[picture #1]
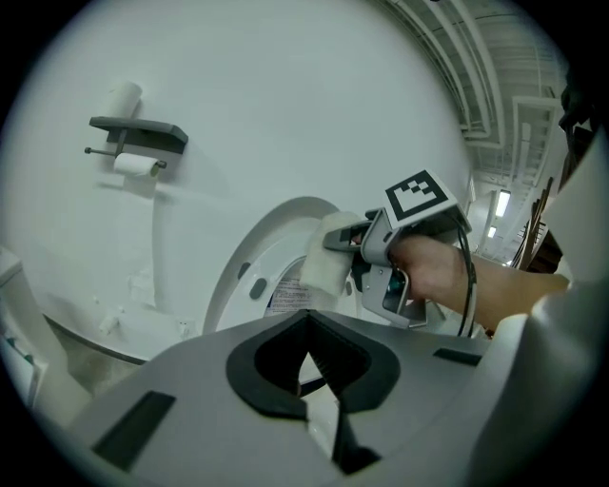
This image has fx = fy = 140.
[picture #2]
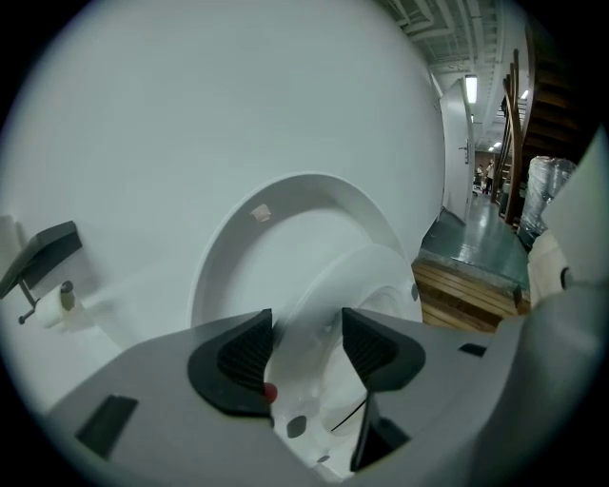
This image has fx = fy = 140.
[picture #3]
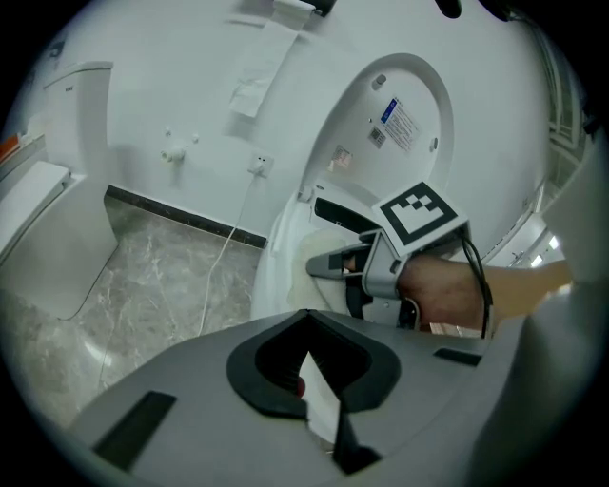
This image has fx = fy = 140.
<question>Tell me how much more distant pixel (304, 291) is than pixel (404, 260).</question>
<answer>by 103 mm</answer>
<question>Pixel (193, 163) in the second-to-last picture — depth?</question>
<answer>Roughly 128 mm.</answer>
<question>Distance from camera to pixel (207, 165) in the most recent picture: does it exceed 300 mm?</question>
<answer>yes</answer>
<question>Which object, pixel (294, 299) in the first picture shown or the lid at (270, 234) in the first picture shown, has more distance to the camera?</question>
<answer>Pixel (294, 299) in the first picture shown, by depth.</answer>
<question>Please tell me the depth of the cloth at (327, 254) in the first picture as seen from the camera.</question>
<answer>236 mm.</answer>
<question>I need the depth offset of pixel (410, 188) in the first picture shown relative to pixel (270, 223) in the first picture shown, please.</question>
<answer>Depth difference is -147 mm.</answer>
